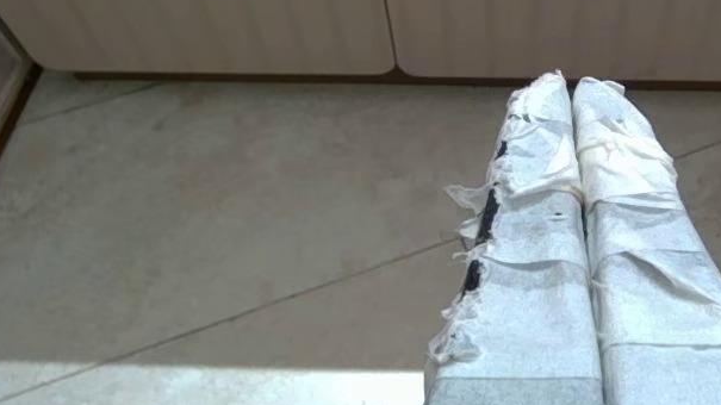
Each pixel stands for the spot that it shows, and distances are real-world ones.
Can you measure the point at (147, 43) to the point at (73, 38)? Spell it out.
Eight centimetres

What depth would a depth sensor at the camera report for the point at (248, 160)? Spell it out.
Ninety-five centimetres

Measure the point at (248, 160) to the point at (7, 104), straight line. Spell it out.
Thirty-one centimetres

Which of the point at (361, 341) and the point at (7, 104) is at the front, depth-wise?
The point at (361, 341)

